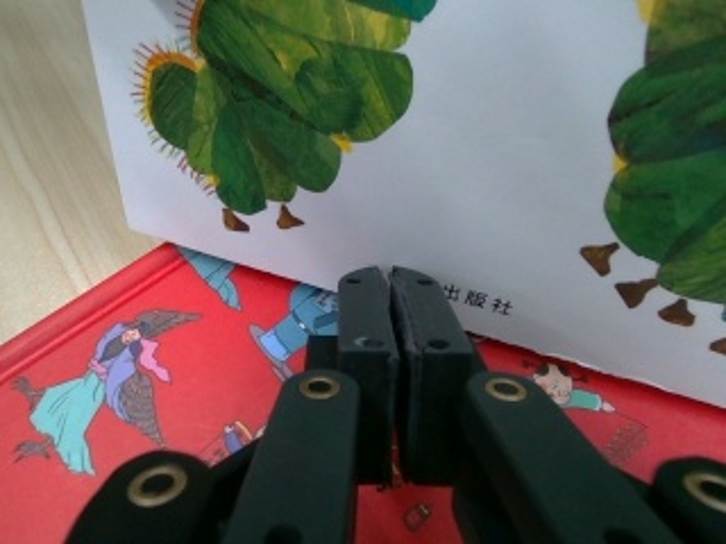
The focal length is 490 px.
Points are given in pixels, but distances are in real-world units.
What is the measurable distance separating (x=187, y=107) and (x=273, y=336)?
0.053 meters

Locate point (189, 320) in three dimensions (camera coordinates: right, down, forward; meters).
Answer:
(-0.042, 0.012, 0.116)

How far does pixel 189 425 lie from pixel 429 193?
0.070m

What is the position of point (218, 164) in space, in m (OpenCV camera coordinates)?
(-0.029, -0.021, 0.096)

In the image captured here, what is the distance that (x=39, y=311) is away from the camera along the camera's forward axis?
12.7 centimetres

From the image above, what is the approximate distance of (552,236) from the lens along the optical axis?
0.084 metres

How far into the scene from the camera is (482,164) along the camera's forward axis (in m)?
0.081

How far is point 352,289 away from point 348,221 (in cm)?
1.4

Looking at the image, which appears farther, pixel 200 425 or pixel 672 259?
pixel 200 425

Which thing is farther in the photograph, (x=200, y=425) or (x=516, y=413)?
(x=200, y=425)

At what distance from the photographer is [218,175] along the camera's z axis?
9.8 cm

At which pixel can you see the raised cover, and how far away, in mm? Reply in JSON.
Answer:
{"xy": [457, 180], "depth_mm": 83}

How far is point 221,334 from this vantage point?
11.4cm

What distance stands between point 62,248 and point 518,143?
0.418 ft

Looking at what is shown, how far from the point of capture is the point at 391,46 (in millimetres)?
75

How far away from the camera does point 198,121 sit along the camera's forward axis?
0.302ft

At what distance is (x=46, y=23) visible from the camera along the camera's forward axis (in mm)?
196

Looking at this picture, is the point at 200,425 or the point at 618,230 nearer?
the point at 618,230
